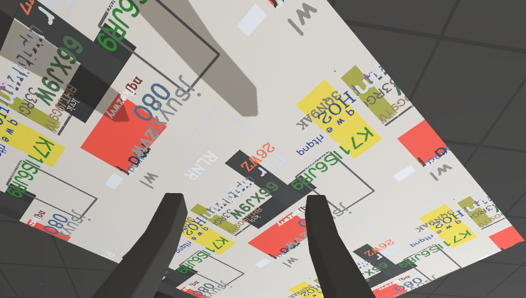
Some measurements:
In this image, point [419, 24] sits on the gripper's right.
Measured against the claw, point [405, 194] lies right.
Measured from the fingertips, the sheet of paper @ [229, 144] is 35mm away.
The sideways correction needed to align the end effector with point [83, 223] is 106mm to the left.
The along-axis distance from the fingertips to point [83, 223] works out to 26mm.
